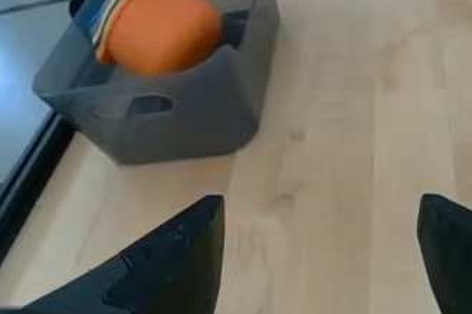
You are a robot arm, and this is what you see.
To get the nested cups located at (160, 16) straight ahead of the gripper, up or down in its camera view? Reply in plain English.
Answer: Up in the wrist-cam view.
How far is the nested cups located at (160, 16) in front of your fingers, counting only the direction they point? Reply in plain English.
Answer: Estimated 24.3 cm.
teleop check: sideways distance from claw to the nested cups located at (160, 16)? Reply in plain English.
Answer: 9.4 cm to the left or so.
